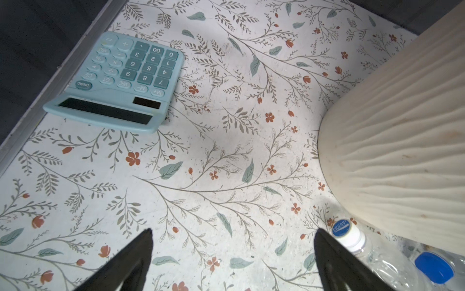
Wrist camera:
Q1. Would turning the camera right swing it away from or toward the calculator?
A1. Away from.

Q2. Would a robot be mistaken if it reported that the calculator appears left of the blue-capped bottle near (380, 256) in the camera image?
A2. No.

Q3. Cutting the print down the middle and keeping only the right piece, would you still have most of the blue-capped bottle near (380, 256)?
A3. Yes.

